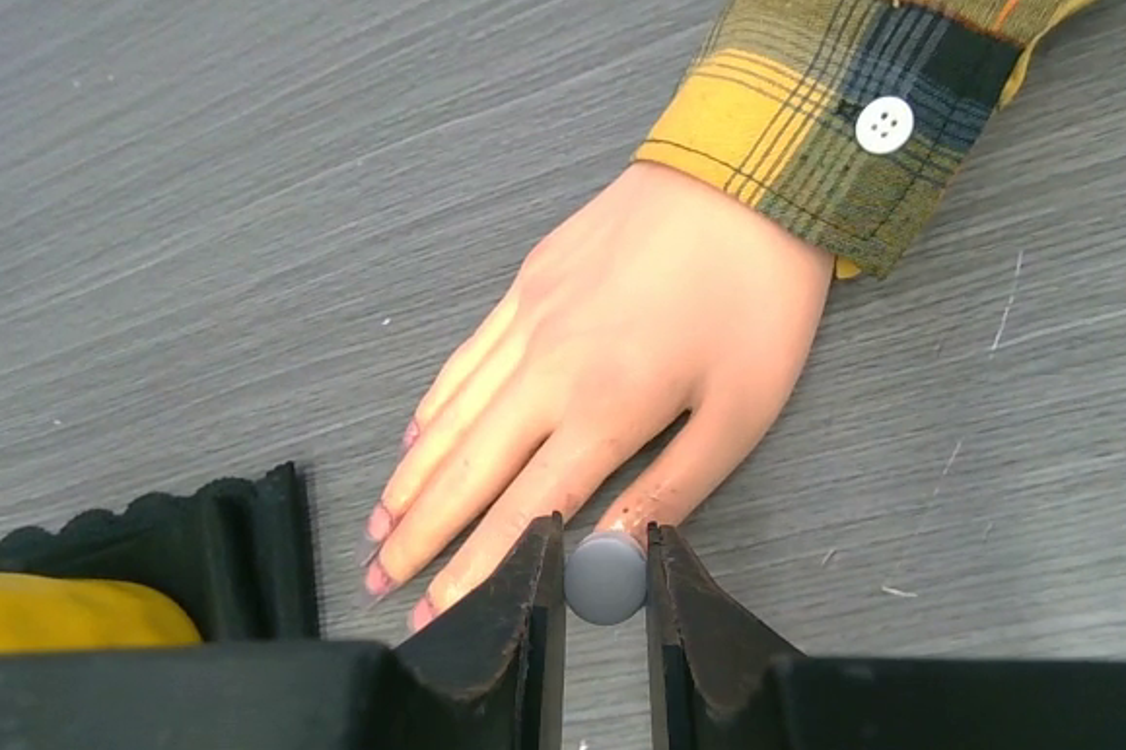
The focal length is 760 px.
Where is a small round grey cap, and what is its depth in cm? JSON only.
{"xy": [607, 570], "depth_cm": 13.4}
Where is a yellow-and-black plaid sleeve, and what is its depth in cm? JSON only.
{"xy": [759, 123], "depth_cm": 18.2}
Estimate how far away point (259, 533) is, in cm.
24.3
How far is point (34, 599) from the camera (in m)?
0.203
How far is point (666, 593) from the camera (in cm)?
10.6
